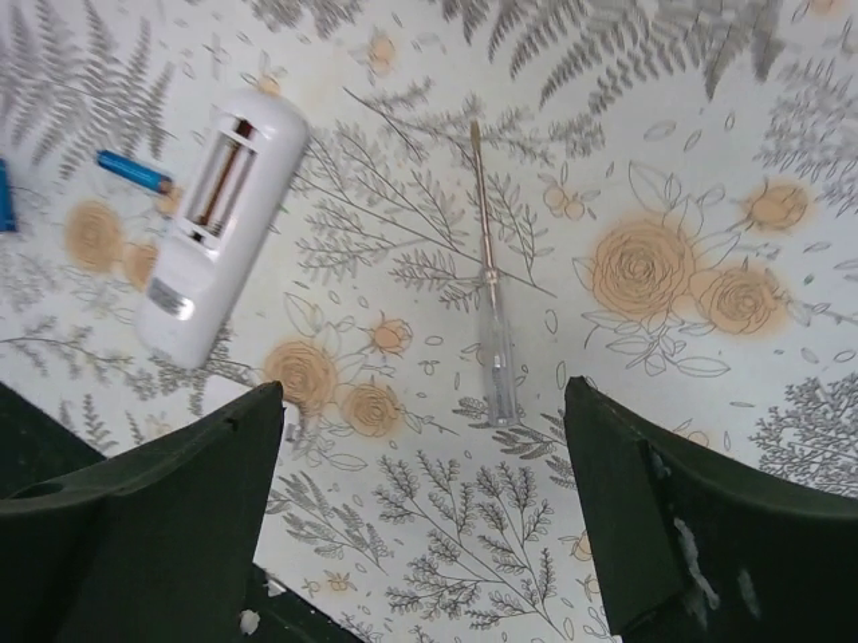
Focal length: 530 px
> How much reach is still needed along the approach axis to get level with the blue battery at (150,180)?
About 5.9 in
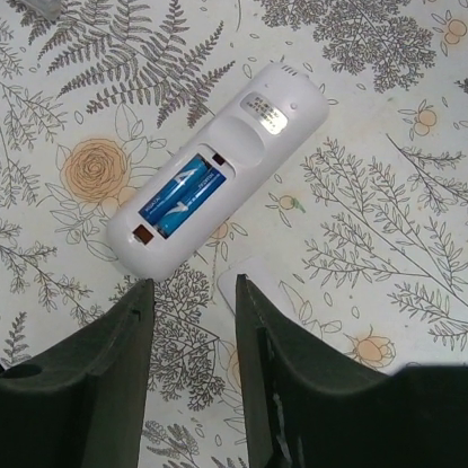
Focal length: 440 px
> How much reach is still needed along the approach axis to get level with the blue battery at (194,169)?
About 3.8 in
